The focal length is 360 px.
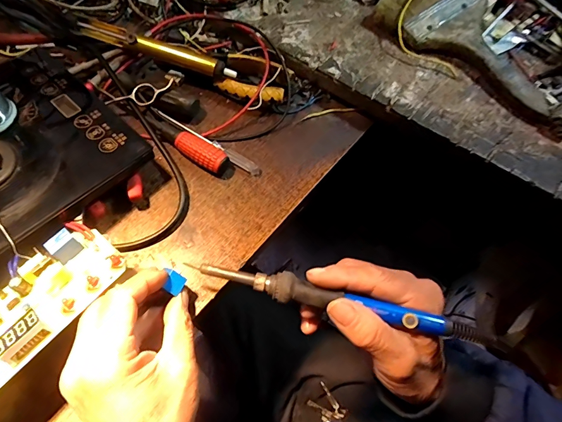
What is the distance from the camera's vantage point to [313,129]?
1.276 ft

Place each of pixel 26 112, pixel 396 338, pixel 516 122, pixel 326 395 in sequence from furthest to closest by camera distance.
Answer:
pixel 326 395 > pixel 516 122 > pixel 26 112 > pixel 396 338

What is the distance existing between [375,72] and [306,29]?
9.9 cm

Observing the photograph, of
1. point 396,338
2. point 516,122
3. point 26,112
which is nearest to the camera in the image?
point 396,338

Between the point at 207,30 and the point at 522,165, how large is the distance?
0.376 meters

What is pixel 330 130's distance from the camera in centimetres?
39.3

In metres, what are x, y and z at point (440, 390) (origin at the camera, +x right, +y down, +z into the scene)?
(0.116, 0.132, 0.286)

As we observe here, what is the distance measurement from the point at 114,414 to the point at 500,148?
383mm

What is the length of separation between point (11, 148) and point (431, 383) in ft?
1.255

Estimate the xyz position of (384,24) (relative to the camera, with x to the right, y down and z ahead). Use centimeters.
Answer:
(11.5, -21.2, 40.8)

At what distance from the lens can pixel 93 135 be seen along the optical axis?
0.304 metres

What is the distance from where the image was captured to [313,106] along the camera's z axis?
402mm

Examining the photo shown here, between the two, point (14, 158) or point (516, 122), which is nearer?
point (14, 158)

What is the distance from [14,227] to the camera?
25.0 centimetres

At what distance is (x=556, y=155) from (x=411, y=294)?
220 millimetres

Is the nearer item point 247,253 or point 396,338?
point 396,338

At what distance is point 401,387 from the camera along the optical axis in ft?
0.873

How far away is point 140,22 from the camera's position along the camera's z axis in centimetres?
43.1

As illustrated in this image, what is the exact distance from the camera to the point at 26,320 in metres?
0.212

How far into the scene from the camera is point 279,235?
109.2cm

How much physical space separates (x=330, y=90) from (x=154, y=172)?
8.35 inches

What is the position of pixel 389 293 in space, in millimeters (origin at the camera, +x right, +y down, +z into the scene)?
(74, 57, 260)

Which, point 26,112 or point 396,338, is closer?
point 396,338
